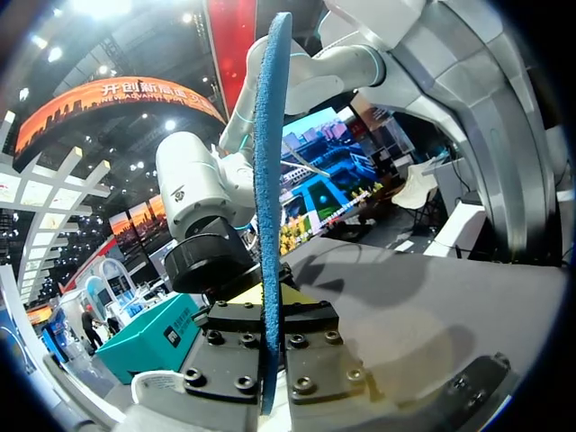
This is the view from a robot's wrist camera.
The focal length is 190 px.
[request] Which is further into the scene, the spot at pixel (442, 242) or the spot at pixel (204, 268)?
[reply] The spot at pixel (442, 242)
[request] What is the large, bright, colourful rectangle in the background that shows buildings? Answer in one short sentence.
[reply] It is a large display screen.
[request] For my depth test, please say which of the spot seen at (268, 180) and the spot at pixel (294, 76) is the farther object.
[reply] The spot at pixel (294, 76)
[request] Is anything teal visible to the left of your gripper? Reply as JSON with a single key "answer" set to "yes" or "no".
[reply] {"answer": "yes"}
[request] Is the spot at pixel (337, 273) nearer the camera than the spot at pixel (391, 243), or is it the reverse?
[reply] The spot at pixel (337, 273)
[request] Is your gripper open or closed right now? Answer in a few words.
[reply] Closed on a thin blue object.
[request] Is distance camera to the spot at pixel (202, 128) smaller than 80 inches? Write 1 for yes and 0 for no.
[reply] 0
